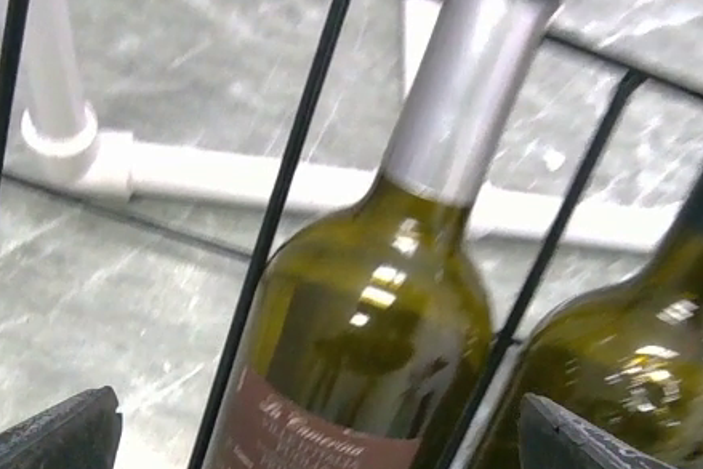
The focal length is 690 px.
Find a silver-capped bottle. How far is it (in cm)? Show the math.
Pixel: (357, 356)
Edge pixels: (260, 288), (486, 359)
Span in pixels = sqrt((486 - 260)^2 + (359 - 288)^2) = 237 px
Actual span: about 6.8 cm
Distance from the camera = focal length * actual span / span in pixels = 690 * 6.8 / 237 = 19.8 cm
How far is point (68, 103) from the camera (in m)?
0.30
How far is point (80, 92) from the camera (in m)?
0.30
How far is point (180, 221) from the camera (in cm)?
37.2
